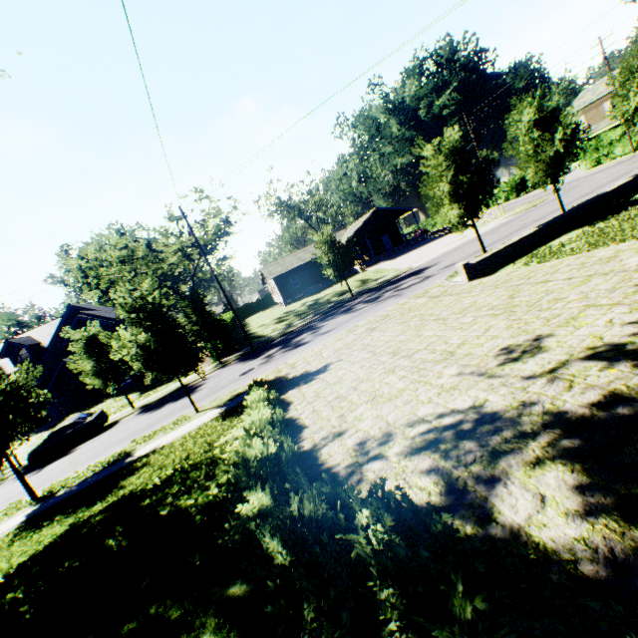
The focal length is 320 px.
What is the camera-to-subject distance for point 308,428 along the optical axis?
21.9 ft

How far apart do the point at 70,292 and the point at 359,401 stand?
96.2 m

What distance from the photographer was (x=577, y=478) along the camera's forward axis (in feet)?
9.02

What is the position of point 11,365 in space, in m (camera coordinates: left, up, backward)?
(35.82, -5.40, -37.16)

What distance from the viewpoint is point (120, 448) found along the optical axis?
14.7m

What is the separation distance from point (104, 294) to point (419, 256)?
243 feet

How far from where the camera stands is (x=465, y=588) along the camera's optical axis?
5.65ft

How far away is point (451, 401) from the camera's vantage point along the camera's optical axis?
191 inches

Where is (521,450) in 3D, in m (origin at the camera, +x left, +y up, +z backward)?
(-2.09, -1.35, -3.29)

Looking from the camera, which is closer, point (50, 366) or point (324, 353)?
point (324, 353)

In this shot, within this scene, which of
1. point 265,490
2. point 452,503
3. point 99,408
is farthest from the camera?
point 99,408

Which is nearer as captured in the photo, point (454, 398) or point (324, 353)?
point (454, 398)

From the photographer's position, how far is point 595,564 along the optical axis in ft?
7.02

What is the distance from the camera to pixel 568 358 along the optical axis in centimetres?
441

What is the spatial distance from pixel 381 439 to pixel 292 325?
23294mm

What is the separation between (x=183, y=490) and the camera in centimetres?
594

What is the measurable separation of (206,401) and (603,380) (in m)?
15.8

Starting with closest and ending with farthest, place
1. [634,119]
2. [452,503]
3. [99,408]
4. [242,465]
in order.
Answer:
[452,503] → [242,465] → [634,119] → [99,408]

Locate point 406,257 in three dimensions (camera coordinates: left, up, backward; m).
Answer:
(-9.86, 6.93, -36.06)

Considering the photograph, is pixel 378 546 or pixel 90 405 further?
pixel 90 405

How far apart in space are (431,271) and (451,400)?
18.8 metres

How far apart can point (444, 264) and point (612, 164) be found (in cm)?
2782

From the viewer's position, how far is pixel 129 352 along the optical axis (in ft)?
41.2
